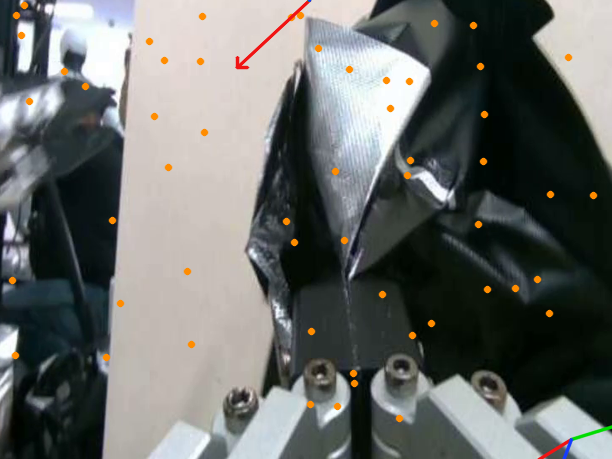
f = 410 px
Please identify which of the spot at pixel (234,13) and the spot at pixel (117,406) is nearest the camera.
The spot at pixel (234,13).
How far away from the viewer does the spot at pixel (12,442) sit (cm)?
71.7 cm.
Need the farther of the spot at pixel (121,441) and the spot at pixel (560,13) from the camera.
The spot at pixel (121,441).
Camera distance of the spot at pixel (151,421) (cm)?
61.5 cm.
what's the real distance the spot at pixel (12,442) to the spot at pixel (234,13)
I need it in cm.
67.5 cm.
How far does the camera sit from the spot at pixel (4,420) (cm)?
69.5 cm.
